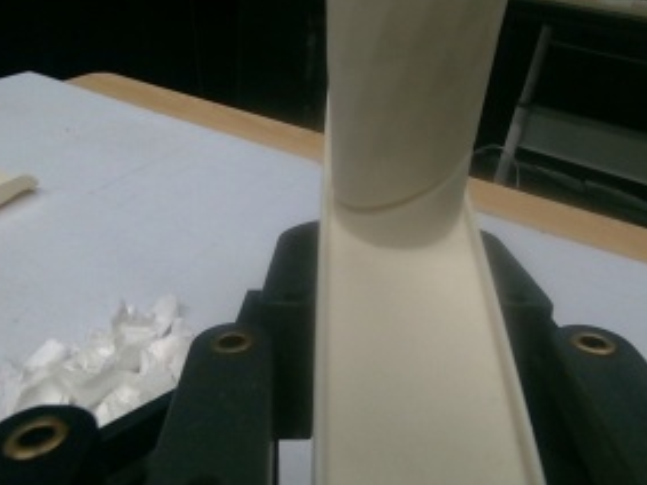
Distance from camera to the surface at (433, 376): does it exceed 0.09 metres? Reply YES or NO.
NO
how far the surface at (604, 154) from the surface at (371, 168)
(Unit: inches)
65 inches
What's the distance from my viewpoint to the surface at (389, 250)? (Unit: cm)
9 centimetres
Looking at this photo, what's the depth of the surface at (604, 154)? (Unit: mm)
1487 millimetres
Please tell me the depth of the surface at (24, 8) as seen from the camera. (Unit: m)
1.09 metres
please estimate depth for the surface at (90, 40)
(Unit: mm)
1221 millimetres
